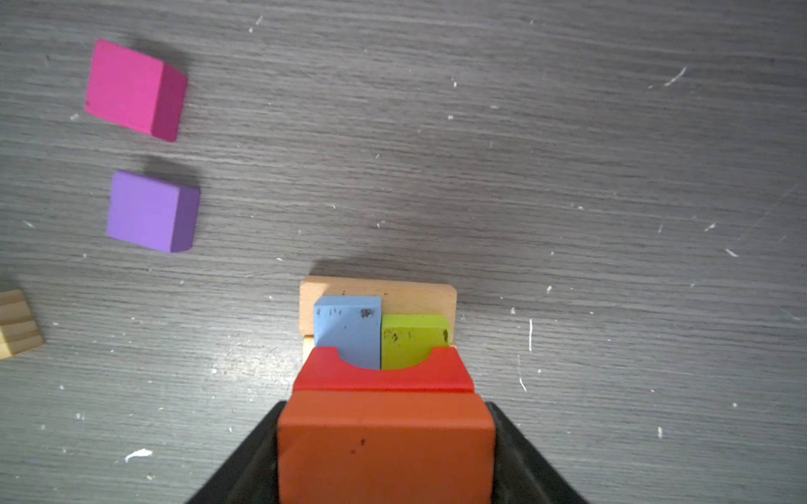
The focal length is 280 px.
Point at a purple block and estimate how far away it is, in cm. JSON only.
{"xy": [152, 207], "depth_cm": 12.8}
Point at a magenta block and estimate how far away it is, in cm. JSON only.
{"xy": [135, 88], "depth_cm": 12.2}
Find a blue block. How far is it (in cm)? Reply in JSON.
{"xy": [346, 316], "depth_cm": 11.9}
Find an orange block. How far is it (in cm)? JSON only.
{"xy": [365, 447], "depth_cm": 7.6}
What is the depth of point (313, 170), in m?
0.141
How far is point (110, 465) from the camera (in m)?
0.160
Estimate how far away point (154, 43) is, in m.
0.134
